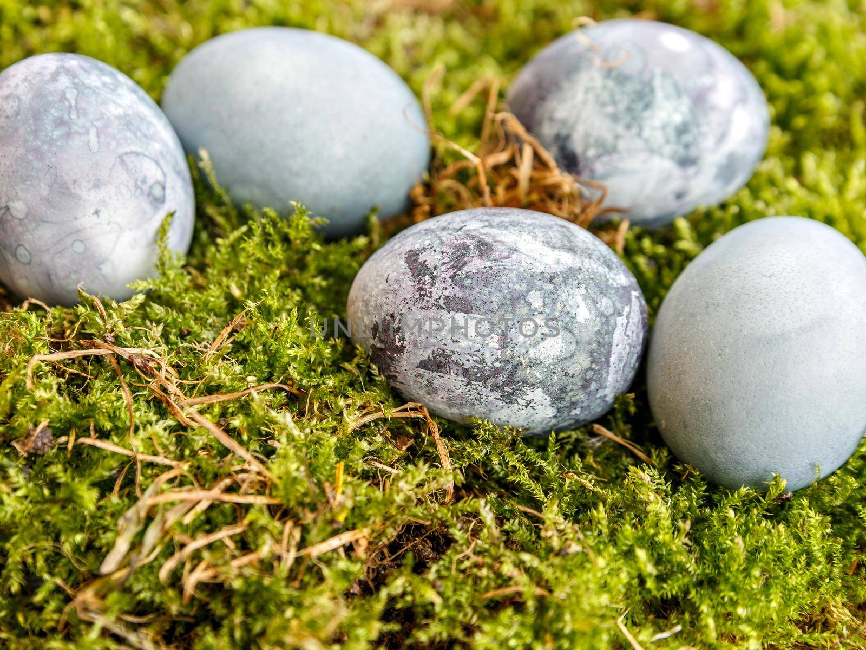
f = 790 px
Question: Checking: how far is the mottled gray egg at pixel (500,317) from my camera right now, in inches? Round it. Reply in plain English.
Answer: The mottled gray egg at pixel (500,317) sits about 5 in away.

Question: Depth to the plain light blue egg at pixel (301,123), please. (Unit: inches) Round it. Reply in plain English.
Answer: About 6 in from the camera.

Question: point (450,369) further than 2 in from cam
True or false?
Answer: True.

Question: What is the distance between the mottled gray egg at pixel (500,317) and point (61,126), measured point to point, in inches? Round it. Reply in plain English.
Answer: Estimated: 3 in.

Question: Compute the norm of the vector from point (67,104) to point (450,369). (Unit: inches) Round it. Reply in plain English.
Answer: Roughly 3 in.

